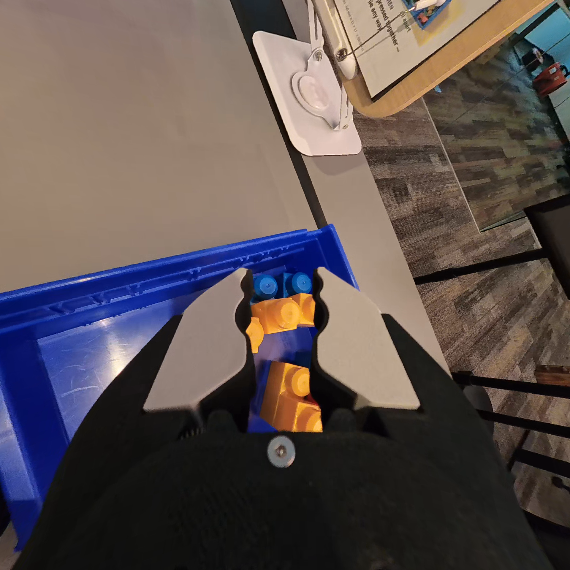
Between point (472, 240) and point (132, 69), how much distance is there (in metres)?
2.575

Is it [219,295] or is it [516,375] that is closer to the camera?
[219,295]

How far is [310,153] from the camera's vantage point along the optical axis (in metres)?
0.396

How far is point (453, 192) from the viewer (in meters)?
2.136

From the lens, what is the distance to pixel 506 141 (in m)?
3.134

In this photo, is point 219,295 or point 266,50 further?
point 266,50

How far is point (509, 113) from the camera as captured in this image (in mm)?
3434

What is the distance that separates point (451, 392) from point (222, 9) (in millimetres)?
577

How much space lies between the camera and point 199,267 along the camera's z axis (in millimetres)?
203

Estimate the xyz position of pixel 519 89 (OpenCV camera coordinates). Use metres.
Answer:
(3.900, -3.254, 3.974)

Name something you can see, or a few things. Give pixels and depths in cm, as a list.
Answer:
- grey bench (123, 123): 27.5 cm

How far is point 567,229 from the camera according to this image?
50.8 centimetres

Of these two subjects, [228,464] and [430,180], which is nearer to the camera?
[228,464]

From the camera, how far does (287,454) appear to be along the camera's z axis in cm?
5.2

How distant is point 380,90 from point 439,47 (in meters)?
0.054

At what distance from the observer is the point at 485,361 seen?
1791 mm

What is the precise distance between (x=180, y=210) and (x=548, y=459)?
2560mm

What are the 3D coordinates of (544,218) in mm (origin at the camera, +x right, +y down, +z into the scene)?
(568, -145, 522)
